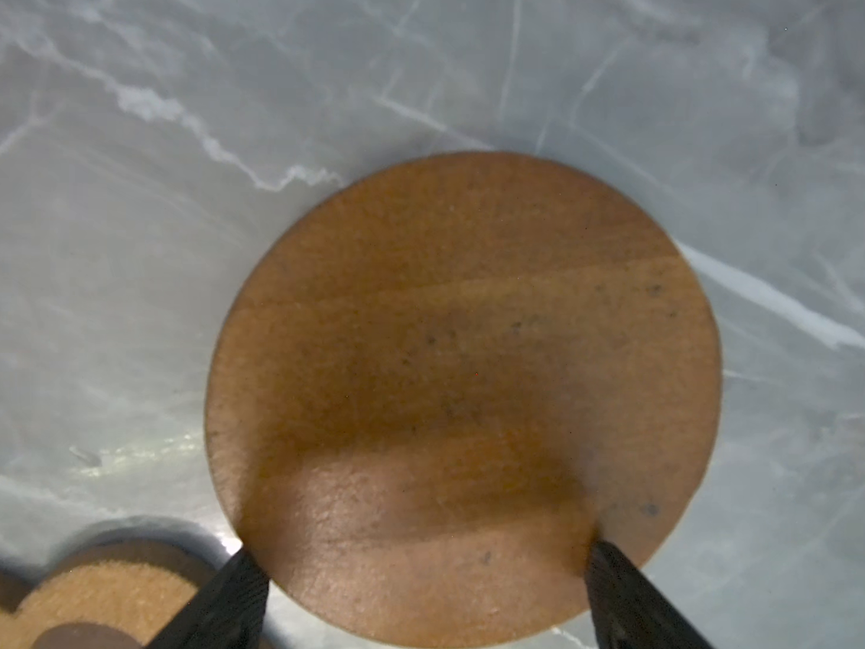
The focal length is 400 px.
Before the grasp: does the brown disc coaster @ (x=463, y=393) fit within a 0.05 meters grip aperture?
No.

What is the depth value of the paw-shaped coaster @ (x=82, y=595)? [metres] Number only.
0.094

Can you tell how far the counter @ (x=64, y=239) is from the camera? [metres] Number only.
0.079

